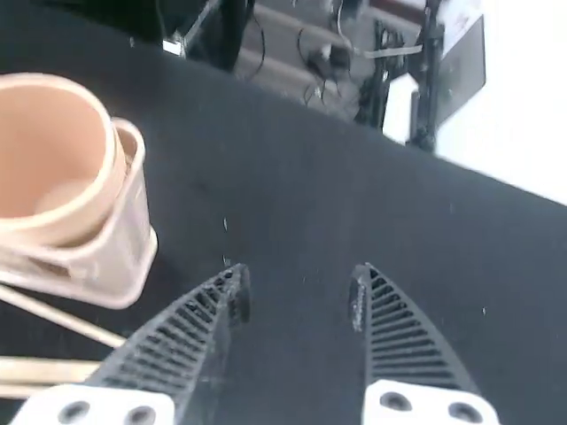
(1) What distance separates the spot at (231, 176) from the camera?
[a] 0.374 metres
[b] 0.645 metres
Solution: a
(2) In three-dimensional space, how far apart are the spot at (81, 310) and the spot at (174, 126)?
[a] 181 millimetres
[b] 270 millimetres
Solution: a
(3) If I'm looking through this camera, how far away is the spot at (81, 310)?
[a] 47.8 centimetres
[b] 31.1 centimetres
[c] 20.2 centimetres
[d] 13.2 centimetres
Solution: b
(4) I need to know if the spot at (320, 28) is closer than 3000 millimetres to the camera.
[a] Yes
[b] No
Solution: a
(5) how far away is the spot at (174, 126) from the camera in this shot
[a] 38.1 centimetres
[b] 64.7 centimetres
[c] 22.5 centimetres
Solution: a
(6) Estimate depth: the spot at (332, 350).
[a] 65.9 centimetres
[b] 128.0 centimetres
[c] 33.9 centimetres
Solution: c
